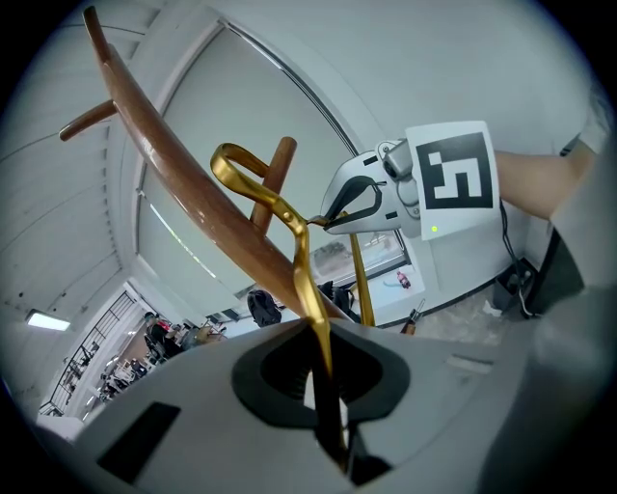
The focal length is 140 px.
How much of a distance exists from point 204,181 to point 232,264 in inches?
54.11

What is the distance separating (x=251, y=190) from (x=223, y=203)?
23 mm

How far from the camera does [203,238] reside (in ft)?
3.867

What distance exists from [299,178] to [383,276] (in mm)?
989

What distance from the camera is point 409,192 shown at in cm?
11.6

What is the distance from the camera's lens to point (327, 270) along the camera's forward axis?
170.2cm

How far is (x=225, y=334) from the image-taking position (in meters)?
2.186

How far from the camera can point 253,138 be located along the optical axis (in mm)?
672

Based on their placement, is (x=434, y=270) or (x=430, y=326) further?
(x=430, y=326)

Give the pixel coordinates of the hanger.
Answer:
(307, 281)

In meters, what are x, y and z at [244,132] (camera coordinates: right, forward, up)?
(-0.372, 0.658, 0.642)

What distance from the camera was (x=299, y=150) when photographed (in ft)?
2.235

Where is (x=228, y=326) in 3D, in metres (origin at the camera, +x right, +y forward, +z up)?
(-1.538, 2.306, -1.517)

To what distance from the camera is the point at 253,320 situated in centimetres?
193.5

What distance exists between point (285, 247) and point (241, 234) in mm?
950

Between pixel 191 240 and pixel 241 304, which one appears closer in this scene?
pixel 191 240

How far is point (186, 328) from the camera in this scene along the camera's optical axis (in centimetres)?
224.1
